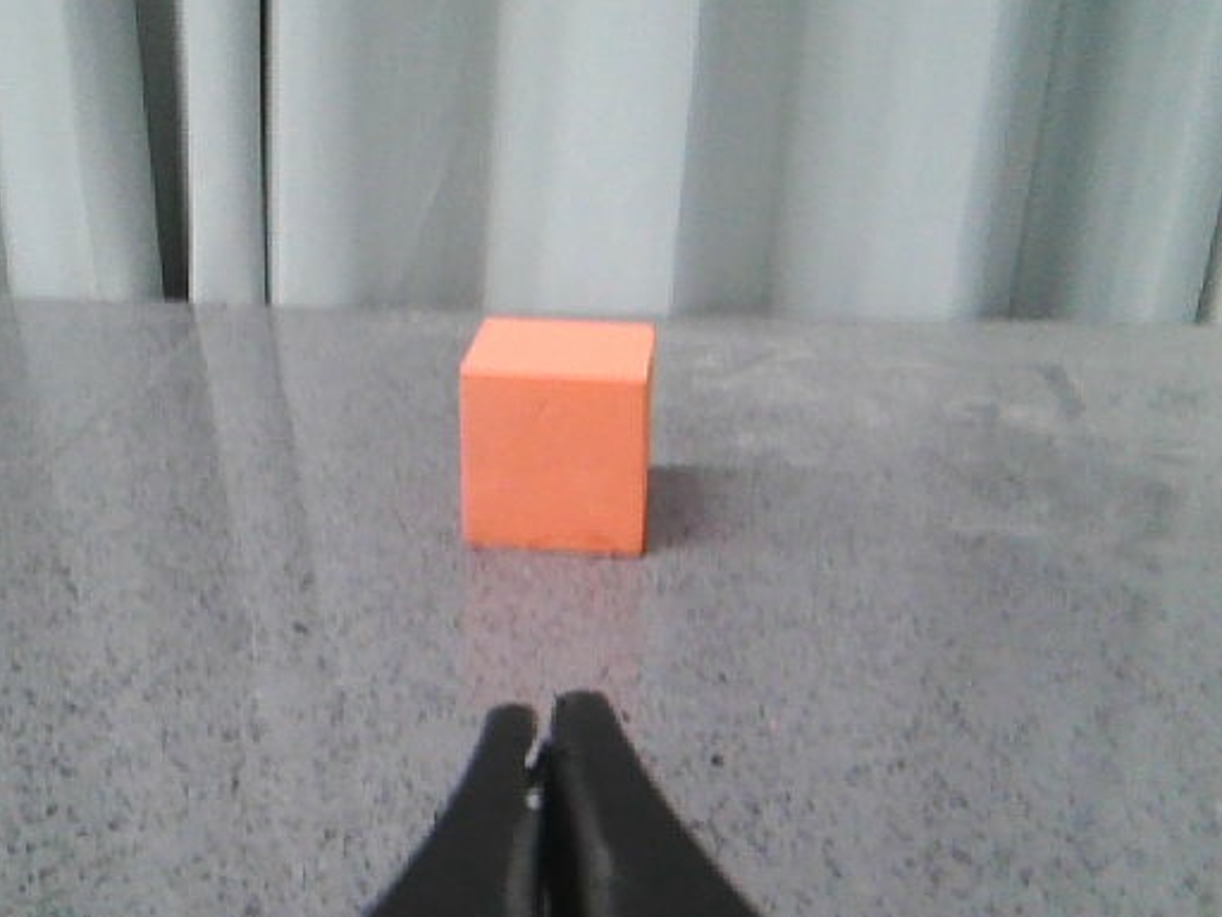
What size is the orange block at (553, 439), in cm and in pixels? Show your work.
True span ≈ 7.9 cm
Edge pixels: (547, 547), (560, 321)
Apparent span = √((560 − 547)² + (547 − 321)²) = 226 px
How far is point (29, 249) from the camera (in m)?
0.680
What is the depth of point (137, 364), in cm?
56.5
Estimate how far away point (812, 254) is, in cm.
66.7
